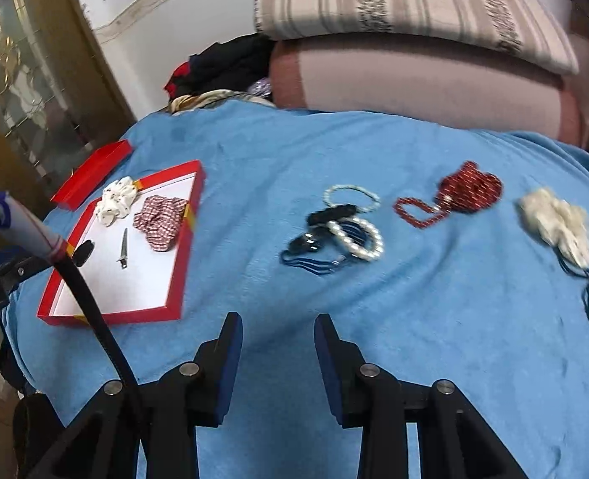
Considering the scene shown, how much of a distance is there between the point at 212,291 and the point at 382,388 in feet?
0.704

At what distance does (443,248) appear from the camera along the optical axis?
0.231 metres

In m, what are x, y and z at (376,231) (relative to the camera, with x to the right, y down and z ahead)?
(0.086, -0.009, 0.259)

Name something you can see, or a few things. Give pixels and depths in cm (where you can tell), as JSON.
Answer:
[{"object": "cream fluffy hair tie", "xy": [557, 224]}, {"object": "blue-blanketed bed", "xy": [408, 341], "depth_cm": 18.4}]

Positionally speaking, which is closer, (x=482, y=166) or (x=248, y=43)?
(x=482, y=166)

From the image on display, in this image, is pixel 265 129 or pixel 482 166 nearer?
pixel 482 166

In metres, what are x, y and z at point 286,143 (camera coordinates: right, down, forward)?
(-0.011, -0.164, 0.422)

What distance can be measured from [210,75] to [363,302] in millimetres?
754

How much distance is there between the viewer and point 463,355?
0.163 m

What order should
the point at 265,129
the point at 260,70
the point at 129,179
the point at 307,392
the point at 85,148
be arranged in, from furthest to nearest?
the point at 85,148
the point at 260,70
the point at 265,129
the point at 129,179
the point at 307,392

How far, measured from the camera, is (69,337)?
228 mm

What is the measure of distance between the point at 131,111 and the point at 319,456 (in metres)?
1.407

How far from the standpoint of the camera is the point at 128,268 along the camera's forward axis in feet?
0.935

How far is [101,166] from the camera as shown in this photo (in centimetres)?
49.1

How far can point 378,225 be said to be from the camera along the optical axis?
10.55 inches

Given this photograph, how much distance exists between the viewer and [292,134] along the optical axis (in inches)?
17.53

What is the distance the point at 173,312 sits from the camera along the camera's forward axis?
22.7cm

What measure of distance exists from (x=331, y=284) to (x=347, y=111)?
0.411 m
